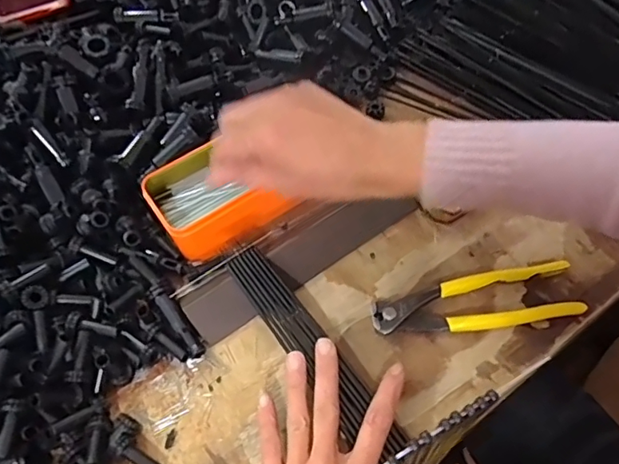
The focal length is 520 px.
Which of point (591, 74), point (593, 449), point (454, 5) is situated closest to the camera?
point (593, 449)

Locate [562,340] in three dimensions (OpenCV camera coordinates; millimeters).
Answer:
(200, 85, 384)

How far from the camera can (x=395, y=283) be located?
1.410 feet

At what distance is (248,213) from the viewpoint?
46.3 centimetres

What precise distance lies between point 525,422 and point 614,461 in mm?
80

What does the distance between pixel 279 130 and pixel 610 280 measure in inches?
11.67

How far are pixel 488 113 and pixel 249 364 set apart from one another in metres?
0.338

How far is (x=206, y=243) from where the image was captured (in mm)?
455

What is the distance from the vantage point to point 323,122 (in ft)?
1.161

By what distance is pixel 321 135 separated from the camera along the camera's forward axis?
353 mm

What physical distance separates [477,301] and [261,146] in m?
0.211

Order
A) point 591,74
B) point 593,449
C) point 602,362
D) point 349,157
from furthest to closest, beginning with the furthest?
point 602,362 → point 591,74 → point 593,449 → point 349,157

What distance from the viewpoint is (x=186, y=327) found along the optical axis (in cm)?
41.3

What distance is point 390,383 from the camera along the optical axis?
36.2 centimetres

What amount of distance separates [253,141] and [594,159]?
222 mm

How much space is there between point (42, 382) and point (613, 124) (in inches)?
16.98

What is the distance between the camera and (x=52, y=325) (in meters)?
0.408

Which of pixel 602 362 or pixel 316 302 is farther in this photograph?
pixel 602 362

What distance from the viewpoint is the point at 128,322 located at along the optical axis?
1.378ft

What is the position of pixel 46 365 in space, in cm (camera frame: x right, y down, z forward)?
(-19.1, 9.9, 38.9)

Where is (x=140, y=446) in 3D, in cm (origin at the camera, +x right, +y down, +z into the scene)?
(-12.3, 15.7, 37.6)

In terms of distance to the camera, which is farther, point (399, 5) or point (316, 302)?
point (399, 5)

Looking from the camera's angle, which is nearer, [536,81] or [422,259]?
[422,259]
